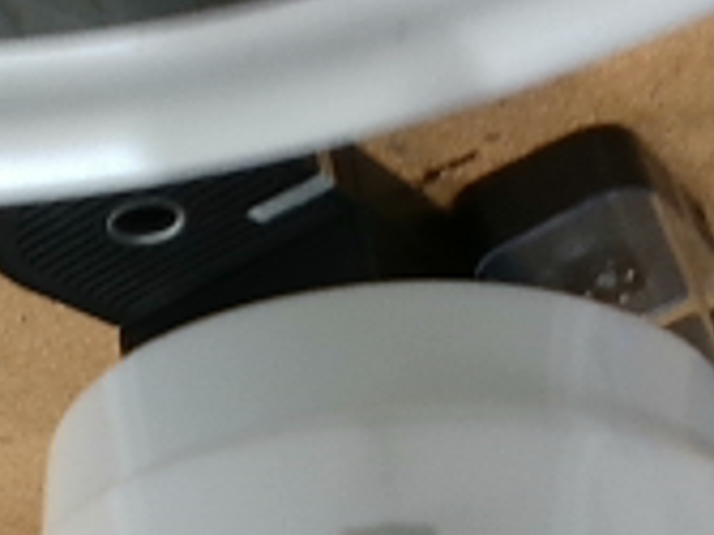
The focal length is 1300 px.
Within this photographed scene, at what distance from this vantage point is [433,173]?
52.1cm

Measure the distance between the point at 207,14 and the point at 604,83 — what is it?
0.36m

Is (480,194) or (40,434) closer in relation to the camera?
(480,194)

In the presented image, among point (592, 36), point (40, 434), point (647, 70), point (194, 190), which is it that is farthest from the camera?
point (40, 434)

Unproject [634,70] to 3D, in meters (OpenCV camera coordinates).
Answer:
(0.100, -0.071, 0.489)

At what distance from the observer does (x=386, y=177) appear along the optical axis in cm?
50.3

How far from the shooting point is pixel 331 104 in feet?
0.48

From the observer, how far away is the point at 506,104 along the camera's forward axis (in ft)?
1.61

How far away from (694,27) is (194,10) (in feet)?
1.17

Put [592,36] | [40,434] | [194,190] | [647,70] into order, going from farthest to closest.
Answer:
[40,434]
[647,70]
[194,190]
[592,36]

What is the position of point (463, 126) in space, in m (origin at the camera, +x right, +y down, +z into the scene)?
(0.040, -0.052, 0.497)

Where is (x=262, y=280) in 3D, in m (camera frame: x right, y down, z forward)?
(-0.035, 0.005, 0.487)

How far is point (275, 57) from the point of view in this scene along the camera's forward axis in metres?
0.15

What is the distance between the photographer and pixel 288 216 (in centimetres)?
47.0

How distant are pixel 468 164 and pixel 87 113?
0.38 m

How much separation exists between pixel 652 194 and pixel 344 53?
37.5 centimetres

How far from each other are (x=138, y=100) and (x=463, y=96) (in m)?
0.04

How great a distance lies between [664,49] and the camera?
0.48 meters

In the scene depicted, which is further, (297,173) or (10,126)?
(297,173)

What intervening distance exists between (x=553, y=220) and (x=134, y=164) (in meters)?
0.37

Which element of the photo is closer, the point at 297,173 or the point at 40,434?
the point at 297,173

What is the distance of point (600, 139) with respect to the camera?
51.1 centimetres

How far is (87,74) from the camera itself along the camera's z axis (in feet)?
0.48
